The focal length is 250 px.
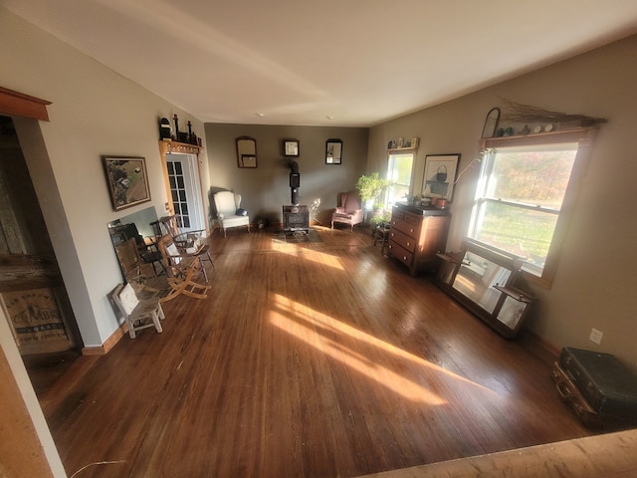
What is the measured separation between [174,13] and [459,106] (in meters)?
3.26

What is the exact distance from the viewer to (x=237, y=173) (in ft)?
20.2

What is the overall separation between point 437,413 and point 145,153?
391cm

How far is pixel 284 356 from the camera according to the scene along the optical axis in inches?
86.7

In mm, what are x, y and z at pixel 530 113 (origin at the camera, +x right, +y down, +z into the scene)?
(2009, -1191, 2369)

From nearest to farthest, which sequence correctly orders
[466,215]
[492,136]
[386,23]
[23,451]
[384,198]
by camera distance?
[23,451]
[386,23]
[492,136]
[466,215]
[384,198]

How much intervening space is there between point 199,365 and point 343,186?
5459mm

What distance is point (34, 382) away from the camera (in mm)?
1916

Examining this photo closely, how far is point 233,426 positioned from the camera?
162 centimetres

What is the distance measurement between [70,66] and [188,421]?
2.74m

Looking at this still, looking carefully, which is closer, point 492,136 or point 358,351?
point 358,351

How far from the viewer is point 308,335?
8.11 feet

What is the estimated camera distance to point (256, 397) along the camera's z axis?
1.82 m

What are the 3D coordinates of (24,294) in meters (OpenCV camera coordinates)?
(-2.39, 0.45, 2.03)

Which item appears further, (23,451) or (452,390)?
(452,390)

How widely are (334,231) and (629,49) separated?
16.1 feet

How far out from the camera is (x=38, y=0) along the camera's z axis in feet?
4.55

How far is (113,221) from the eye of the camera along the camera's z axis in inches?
94.7

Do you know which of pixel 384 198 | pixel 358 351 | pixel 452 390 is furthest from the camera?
pixel 384 198

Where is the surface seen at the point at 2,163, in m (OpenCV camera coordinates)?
(-2.24, -0.53, 1.77)

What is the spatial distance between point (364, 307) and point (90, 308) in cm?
261

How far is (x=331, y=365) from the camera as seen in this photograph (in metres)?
2.11

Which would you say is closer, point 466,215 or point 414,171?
point 466,215
